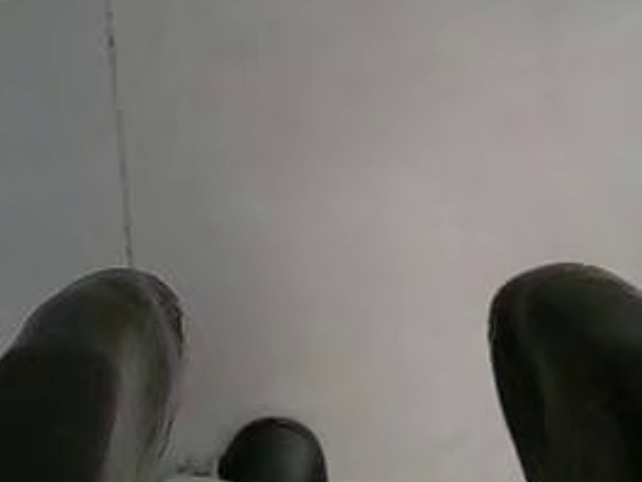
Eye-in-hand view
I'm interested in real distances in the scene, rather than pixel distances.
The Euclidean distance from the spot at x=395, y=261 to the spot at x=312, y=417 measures 11.2 cm.
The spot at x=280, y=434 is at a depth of 61.5 cm.
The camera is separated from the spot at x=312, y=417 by 62.3 cm.
